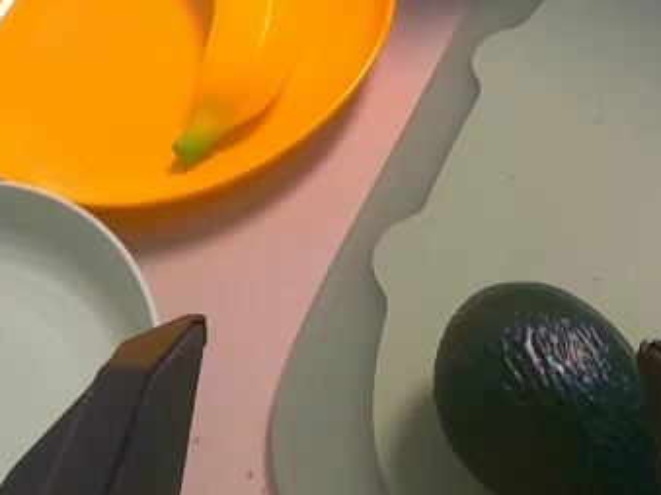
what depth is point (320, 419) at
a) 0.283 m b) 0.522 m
a) 0.283 m
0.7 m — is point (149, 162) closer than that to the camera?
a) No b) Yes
b) Yes
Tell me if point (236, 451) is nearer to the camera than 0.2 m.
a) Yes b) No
b) No
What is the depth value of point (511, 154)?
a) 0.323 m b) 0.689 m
a) 0.323 m
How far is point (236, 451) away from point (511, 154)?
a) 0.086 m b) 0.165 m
b) 0.165 m
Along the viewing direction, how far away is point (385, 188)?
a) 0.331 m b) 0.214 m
a) 0.331 m
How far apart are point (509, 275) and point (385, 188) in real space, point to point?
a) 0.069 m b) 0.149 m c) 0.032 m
a) 0.069 m
